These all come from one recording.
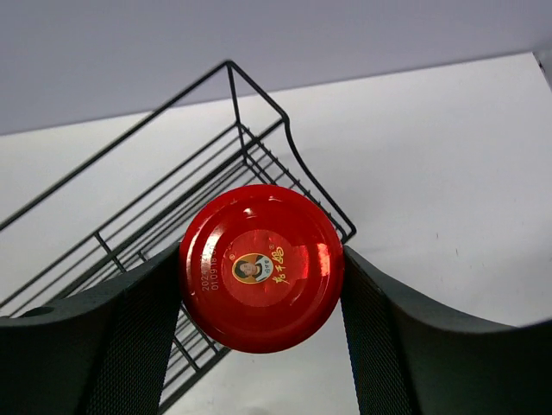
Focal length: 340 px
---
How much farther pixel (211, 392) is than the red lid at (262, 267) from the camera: 32.5 centimetres.
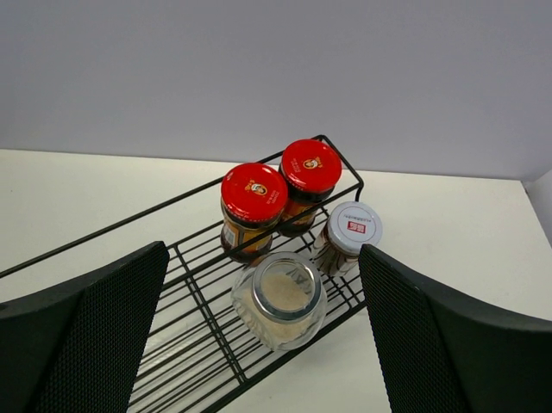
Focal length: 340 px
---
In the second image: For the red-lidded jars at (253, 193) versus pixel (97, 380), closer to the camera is pixel (97, 380).
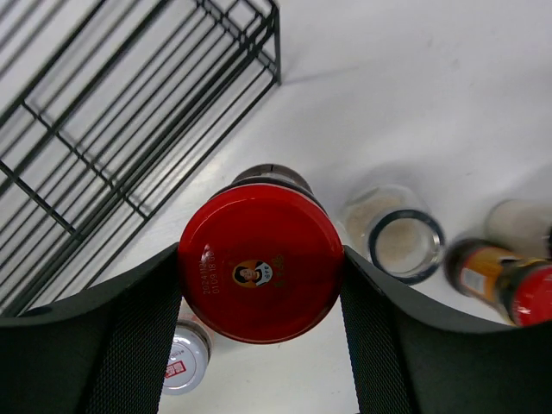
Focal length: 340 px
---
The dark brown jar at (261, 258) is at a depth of 12.7 centimetres.
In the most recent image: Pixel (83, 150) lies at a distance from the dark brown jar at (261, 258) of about 33.8 centimetres.
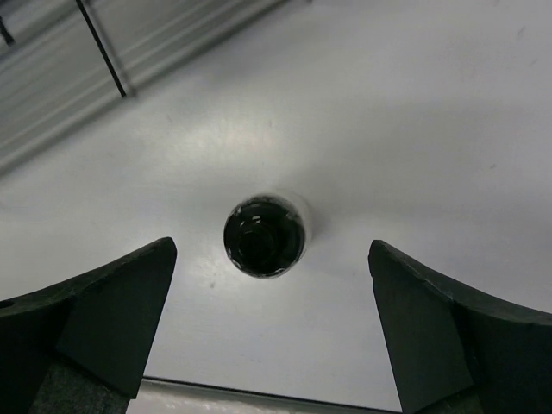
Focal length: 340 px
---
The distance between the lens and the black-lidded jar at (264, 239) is 19.5 centimetres.
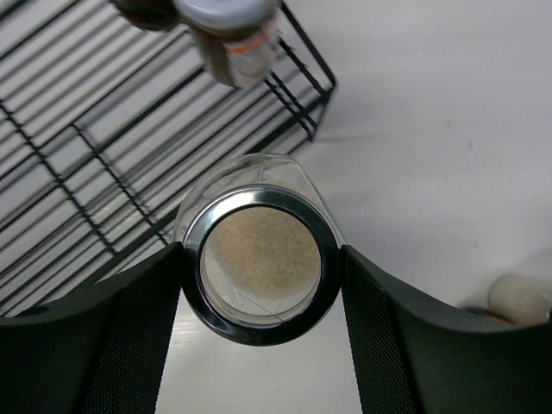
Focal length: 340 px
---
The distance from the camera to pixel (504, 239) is 40.2 centimetres.
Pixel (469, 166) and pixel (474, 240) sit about 8.9 centimetres from each other.
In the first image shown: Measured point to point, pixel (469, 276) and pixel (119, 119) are 60.7 centimetres apart.
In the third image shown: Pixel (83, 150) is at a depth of 37.7 centimetres.
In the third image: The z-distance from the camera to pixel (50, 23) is 36.3 centimetres.
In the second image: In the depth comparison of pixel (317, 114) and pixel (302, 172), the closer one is pixel (302, 172).
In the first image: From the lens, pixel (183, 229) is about 51.1 centimetres away.
